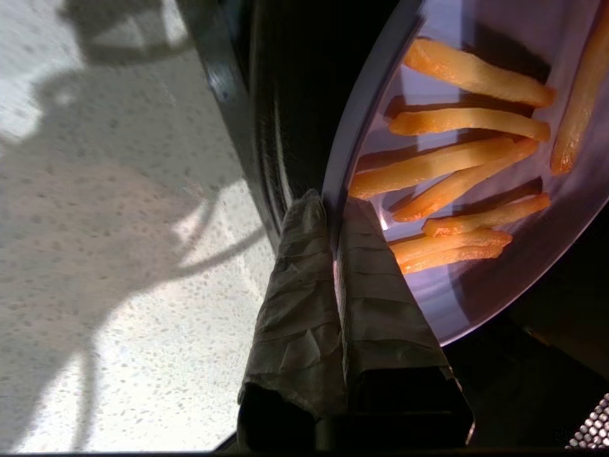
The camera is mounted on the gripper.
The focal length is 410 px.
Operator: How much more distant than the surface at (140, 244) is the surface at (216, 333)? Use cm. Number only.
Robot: 6.8
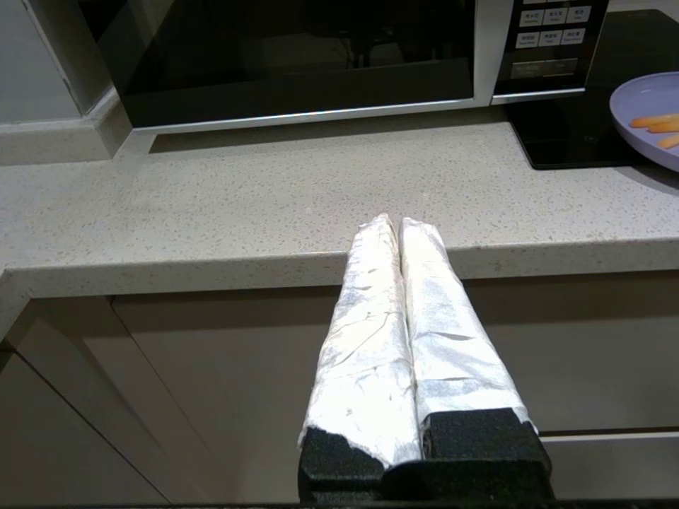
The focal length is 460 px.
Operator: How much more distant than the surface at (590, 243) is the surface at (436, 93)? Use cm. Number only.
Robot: 11.7
